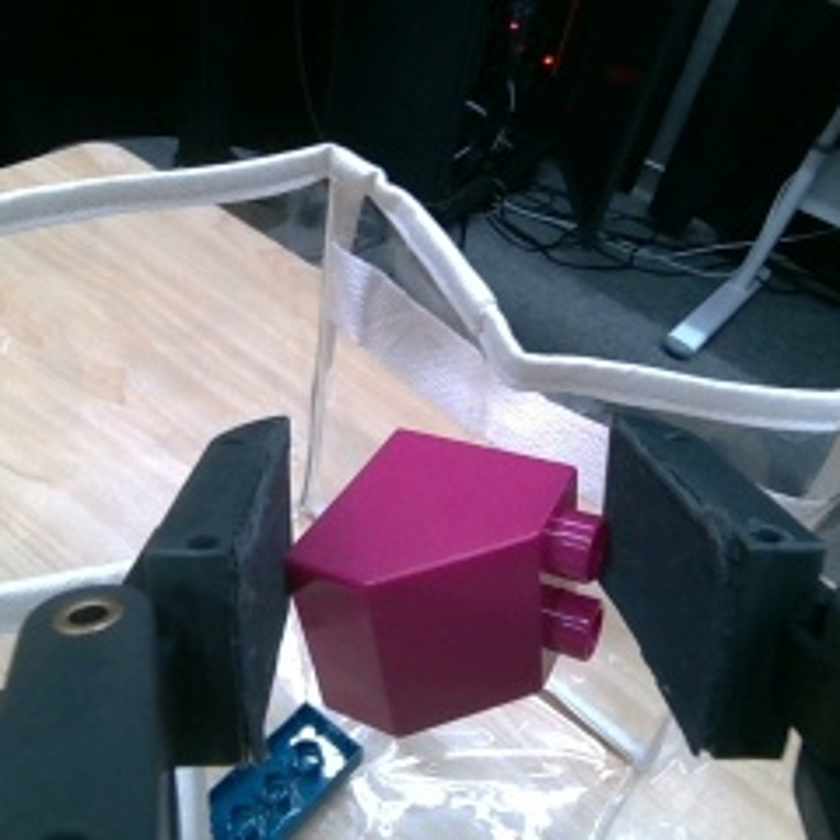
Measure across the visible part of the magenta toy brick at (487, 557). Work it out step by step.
Real size: about 4.0 cm
Edge pixels: (298, 613), (600, 524)
Size in pixels = sqrt((600 - 298)^2 + (613 - 524)^2) = 315 px
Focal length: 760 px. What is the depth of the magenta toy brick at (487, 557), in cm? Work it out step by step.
Depth = focal length * real size / size in pixels = 760 * 4.0 / 315 = 9.7 cm
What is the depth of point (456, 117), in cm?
150.3
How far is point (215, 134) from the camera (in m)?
1.52
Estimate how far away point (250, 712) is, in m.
0.07
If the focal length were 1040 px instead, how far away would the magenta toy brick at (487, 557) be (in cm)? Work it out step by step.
Depth = focal length * real size / size in pixels = 1040 * 4.0 / 315 = 13.2 cm
